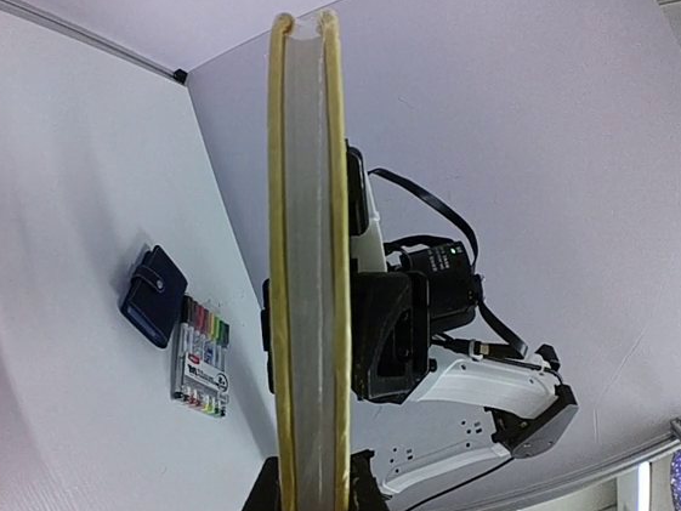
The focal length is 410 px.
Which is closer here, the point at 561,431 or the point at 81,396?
the point at 81,396

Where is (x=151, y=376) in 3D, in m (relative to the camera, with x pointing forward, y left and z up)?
(0.411, 0.209, -0.135)

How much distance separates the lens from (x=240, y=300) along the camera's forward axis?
0.678 meters

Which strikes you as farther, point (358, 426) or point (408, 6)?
point (358, 426)

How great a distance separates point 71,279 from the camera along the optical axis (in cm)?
34.4

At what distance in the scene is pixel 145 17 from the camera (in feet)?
1.706

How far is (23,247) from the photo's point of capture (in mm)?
297

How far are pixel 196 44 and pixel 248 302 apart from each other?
0.486 meters

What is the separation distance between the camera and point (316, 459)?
0.216 ft

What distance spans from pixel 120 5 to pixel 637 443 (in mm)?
1222

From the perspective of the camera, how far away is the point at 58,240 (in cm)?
34.3

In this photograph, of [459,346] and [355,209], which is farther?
[459,346]

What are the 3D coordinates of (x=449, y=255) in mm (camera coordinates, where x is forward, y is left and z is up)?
(307, -83, 0)

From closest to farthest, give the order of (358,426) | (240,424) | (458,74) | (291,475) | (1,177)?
(291,475)
(1,177)
(240,424)
(458,74)
(358,426)

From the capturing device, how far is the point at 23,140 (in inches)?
12.68

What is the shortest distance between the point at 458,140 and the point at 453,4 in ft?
0.860

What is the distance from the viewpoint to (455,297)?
30.4 cm

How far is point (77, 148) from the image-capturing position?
400 mm

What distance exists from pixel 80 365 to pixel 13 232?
138 mm

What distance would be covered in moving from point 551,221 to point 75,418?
2.394 feet

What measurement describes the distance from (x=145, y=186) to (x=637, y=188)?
813 mm

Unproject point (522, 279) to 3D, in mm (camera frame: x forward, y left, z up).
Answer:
(676, -319, -42)

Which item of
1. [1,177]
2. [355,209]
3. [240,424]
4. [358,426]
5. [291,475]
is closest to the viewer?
[291,475]
